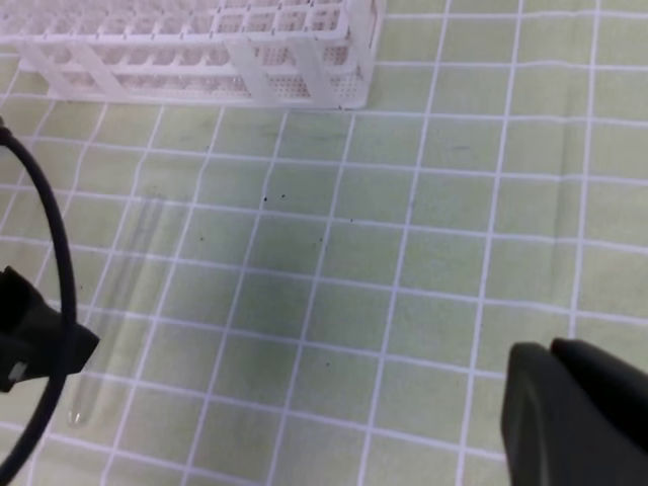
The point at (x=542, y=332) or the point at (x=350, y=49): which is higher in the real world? the point at (x=350, y=49)
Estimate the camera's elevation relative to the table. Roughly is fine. 33 cm
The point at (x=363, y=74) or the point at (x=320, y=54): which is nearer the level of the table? the point at (x=363, y=74)
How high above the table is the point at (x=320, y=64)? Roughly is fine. 4 cm
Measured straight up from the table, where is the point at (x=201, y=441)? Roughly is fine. 0 cm
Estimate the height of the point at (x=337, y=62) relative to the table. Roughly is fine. 4 cm
